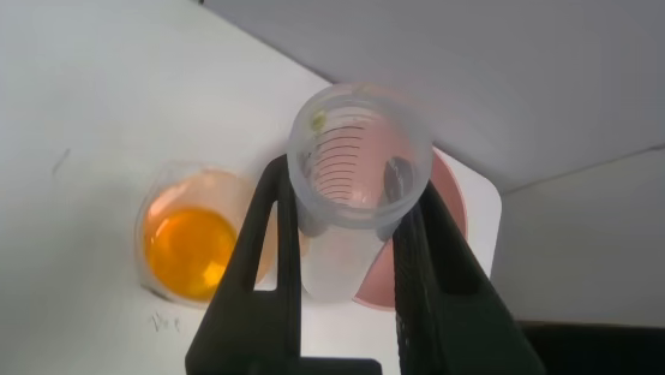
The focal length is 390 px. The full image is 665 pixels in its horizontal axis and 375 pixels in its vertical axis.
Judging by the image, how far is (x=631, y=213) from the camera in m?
0.399

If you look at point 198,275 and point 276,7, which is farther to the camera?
point 276,7

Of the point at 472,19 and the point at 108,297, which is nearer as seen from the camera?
the point at 108,297

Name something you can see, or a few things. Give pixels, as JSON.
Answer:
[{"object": "clear test tube", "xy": [357, 195]}, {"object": "pink bowl", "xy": [466, 207]}]

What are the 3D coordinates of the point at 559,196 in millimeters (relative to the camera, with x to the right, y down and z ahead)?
(249, 10, 440)

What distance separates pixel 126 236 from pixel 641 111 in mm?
412

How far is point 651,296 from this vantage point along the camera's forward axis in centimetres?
40.9

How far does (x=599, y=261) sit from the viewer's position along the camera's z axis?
1.453 feet

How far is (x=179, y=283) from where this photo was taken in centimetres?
28.9

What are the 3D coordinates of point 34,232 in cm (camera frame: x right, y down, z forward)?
(-21.0, 3.2, 26.0)

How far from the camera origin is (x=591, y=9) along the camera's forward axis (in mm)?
260

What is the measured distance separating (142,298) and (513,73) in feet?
1.111

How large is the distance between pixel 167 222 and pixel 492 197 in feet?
1.156

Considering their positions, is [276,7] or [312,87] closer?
[276,7]

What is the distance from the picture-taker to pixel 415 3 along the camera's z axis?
0.962 feet

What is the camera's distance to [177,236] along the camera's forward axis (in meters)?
0.297

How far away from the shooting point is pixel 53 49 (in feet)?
0.974

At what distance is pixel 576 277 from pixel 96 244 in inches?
19.75
